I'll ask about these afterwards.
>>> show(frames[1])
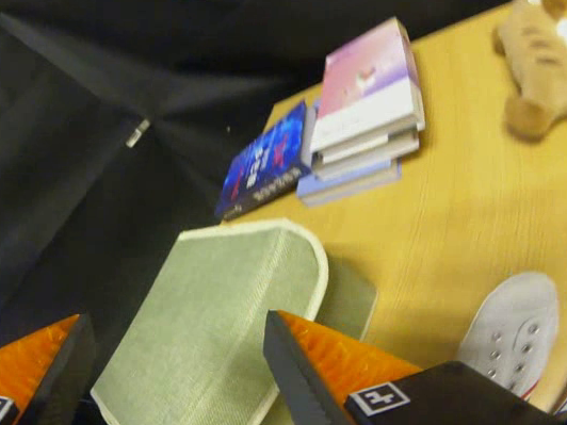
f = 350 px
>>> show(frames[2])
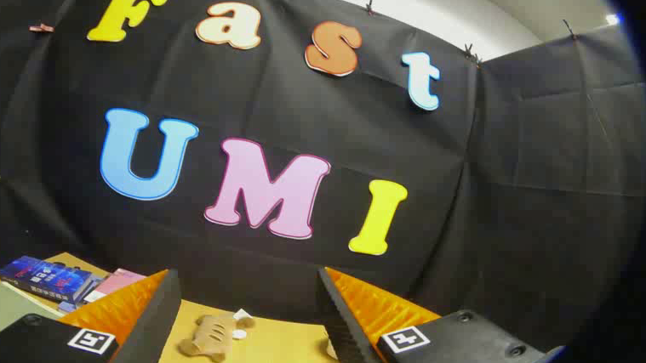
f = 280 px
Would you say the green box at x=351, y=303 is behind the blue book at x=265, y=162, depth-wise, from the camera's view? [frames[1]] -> no
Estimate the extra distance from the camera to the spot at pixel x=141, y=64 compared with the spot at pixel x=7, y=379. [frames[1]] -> 86.7 cm
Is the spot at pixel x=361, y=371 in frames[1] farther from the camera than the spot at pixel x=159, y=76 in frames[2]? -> no
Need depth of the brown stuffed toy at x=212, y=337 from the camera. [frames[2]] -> 54.0 cm
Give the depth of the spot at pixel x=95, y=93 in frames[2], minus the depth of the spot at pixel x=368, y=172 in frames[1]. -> 25.6 cm
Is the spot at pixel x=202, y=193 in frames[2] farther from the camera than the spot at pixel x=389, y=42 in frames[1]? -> yes
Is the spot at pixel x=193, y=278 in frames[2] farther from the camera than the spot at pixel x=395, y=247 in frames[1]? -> yes
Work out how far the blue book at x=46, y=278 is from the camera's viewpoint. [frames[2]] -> 42.9 cm
